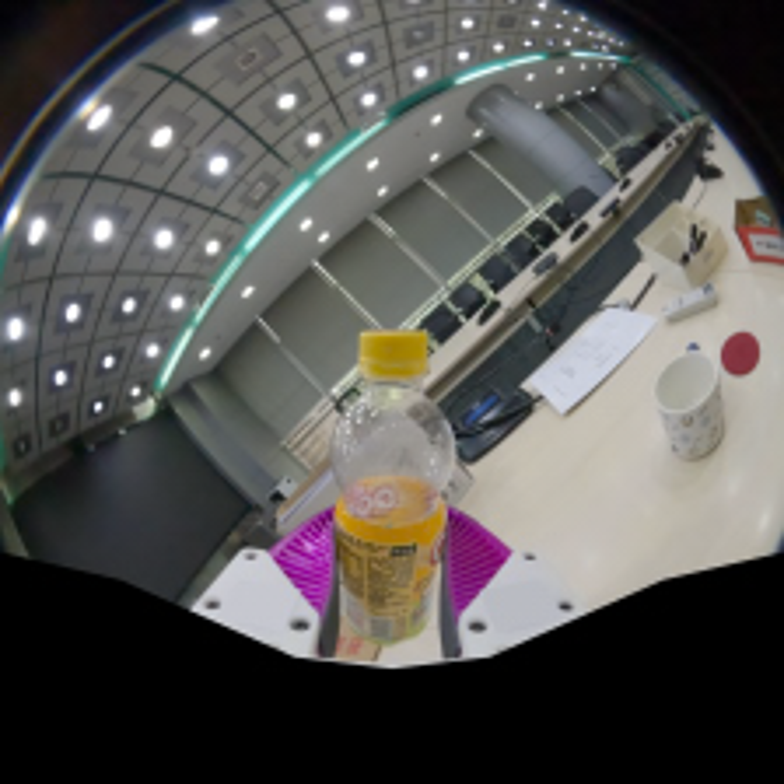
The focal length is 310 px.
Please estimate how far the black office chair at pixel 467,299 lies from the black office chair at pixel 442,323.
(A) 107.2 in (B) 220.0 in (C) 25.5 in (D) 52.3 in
(C)
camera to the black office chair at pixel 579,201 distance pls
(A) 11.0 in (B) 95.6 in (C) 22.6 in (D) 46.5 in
(B)
